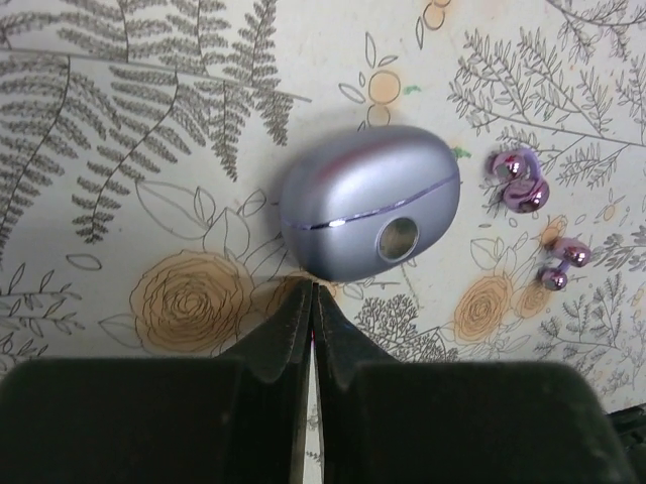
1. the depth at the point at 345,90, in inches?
The point at 345,90 sits about 5.1 in away.
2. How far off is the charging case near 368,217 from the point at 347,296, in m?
Roughly 0.054 m.
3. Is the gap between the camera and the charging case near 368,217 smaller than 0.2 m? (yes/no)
yes
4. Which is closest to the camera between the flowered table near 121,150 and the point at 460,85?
Going with the flowered table near 121,150.
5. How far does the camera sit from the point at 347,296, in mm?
Around 162 mm.
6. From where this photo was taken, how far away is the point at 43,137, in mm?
Roughly 100 mm from the viewpoint.
